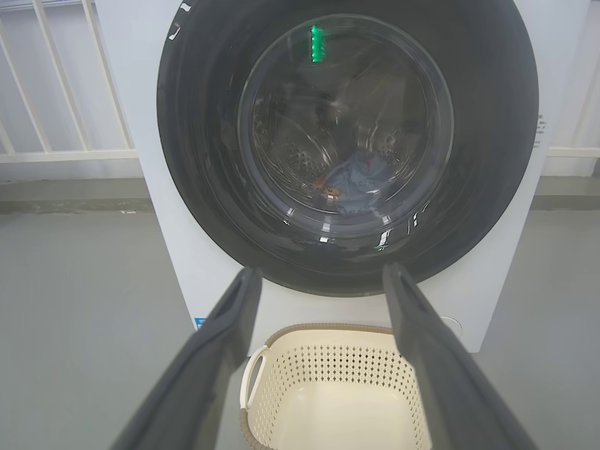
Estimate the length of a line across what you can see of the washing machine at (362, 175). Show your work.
Real span ~ 57.9 cm
Edges: (145, 175), (539, 175)
Span in the image = 539 - 145 = 394 px
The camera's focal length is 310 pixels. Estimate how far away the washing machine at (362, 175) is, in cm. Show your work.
Depth = focal length * real span / span in the image = 310 * 57.9 / 394 = 45.6 cm
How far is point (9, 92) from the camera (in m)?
0.941
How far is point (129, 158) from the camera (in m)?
1.069
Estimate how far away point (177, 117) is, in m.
0.371
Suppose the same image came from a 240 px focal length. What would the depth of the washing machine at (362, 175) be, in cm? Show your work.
Depth = focal length * real span / span in the image = 240 * 57.9 / 394 = 35.3 cm
